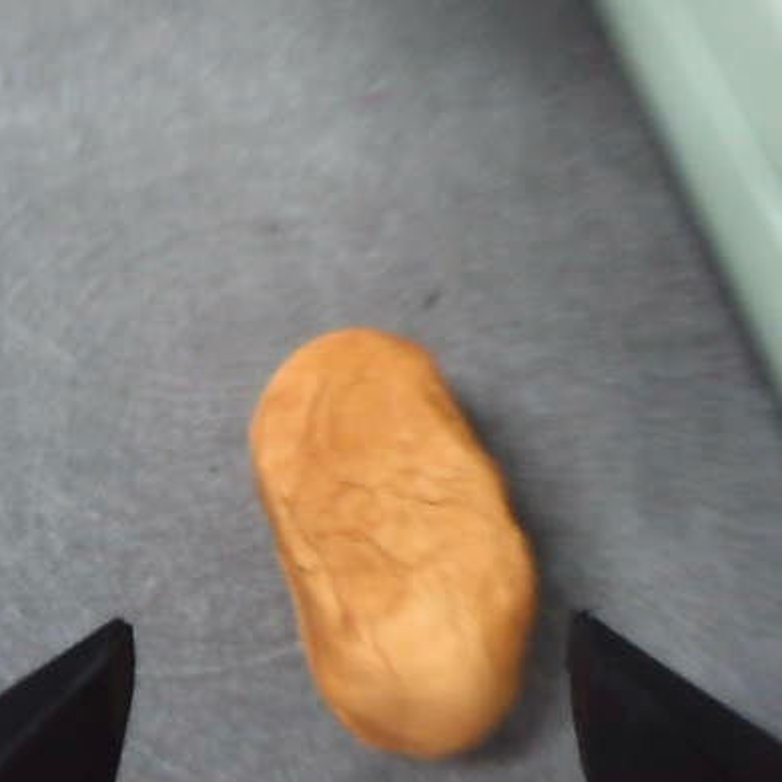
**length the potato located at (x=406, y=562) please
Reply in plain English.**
The real-world length of the potato located at (x=406, y=562) comes to approximately 0.09 m.

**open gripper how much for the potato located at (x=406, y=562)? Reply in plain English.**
The estimated width of the potato located at (x=406, y=562) is 0.05 m.

